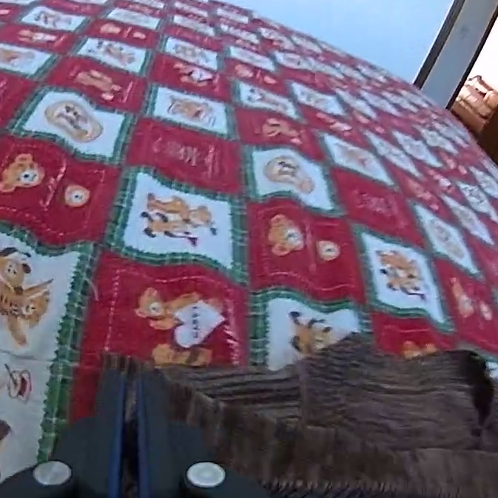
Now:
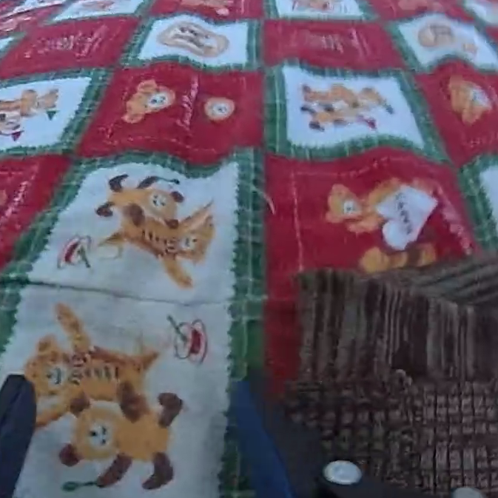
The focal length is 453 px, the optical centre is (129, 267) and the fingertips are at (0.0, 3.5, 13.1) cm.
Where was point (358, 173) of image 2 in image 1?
[169, 281]
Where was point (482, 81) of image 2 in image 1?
[303, 221]
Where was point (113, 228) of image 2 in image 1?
out of view
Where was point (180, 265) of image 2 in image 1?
[19, 325]
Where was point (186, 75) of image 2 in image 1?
[58, 158]
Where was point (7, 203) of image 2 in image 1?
out of view
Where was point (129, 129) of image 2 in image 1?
[0, 198]
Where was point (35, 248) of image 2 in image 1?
out of view
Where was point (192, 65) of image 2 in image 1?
[65, 148]
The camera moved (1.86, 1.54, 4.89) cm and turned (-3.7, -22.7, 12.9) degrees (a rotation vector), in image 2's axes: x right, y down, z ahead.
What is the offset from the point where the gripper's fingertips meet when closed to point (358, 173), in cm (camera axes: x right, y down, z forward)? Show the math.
Match in image 1: (169, 281)
Lens distortion: too large to triangulate
Estimated depth ~ 16.1 cm
Right of the camera ~ 9.1 cm
Down from the camera ~ -3.7 cm
From the fingertips = (right, down, depth) - fingertips = (9.1, -3.7, 16.1) - (0.0, 3.5, 13.1) = (9.1, -7.2, 3.0) cm
If I closed now, would that point be between the fingertips? no
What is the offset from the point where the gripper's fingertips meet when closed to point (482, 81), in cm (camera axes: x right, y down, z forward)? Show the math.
Match in image 1: (303, 221)
Lens distortion: too large to triangulate
Estimated depth ~ 18.0 cm
Right of the camera ~ 19.8 cm
Down from the camera ~ -10.4 cm
From the fingertips = (right, down, depth) - fingertips = (19.8, -10.4, 18.0) - (0.0, 3.5, 13.1) = (19.8, -13.9, 4.9) cm
If I closed now, would that point be between the fingertips? no
